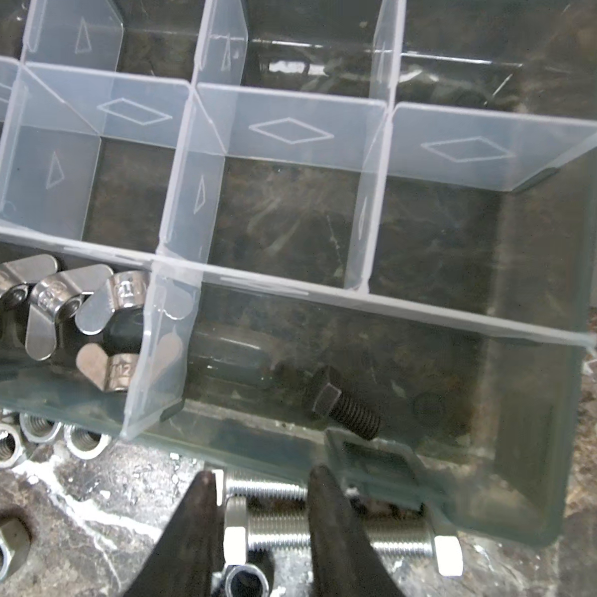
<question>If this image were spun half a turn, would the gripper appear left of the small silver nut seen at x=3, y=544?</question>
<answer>yes</answer>
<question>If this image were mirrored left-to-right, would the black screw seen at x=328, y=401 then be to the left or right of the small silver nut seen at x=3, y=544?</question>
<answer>left</answer>
